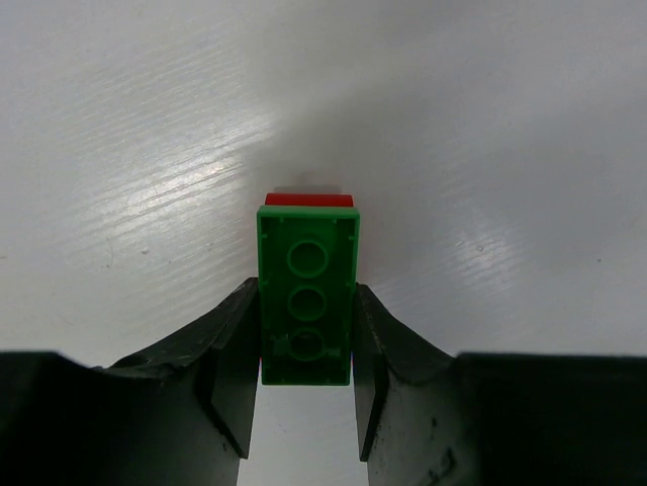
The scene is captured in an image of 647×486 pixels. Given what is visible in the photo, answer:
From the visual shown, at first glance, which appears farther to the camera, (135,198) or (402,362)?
(135,198)

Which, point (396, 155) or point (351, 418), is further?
point (351, 418)

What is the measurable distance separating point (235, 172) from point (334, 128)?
0.04 meters

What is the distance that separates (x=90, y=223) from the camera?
0.15 meters

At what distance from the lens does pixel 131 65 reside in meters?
0.14

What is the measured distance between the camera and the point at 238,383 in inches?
4.15

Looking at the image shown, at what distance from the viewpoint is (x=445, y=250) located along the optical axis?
0.17 metres

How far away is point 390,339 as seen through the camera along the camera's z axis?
0.295ft

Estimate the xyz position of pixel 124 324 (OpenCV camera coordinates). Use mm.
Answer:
(-84, 33, 167)

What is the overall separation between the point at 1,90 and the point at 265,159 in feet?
0.31

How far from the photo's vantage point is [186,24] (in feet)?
0.44

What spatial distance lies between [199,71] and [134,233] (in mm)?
66

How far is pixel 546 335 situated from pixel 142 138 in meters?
0.19

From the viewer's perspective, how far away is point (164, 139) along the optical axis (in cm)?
14.6

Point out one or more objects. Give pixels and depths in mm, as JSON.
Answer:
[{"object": "red lego", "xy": [309, 199], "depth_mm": 138}, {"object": "green lego", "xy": [307, 298], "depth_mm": 135}]

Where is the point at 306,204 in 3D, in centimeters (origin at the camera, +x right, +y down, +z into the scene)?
(-0.6, -1.4, 13.5)

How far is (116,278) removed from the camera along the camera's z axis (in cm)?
16.1
